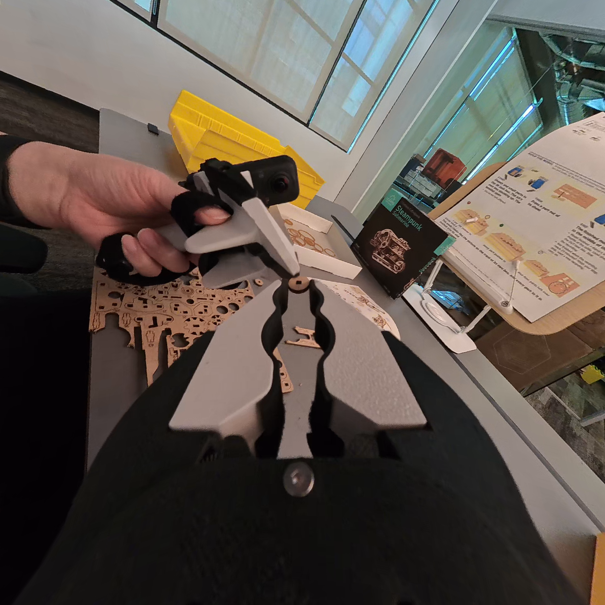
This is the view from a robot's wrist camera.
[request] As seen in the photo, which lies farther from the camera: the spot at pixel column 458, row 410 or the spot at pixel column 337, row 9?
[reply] The spot at pixel column 337, row 9
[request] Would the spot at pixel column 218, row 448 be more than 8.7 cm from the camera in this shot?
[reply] No
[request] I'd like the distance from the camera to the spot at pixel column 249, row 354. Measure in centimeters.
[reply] 8.4 cm
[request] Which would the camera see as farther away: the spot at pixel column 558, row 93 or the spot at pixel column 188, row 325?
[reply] The spot at pixel column 558, row 93
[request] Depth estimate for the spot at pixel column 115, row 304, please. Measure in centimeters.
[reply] 23.0 cm
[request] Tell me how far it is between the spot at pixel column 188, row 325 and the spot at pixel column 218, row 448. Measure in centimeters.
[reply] 21.1 cm
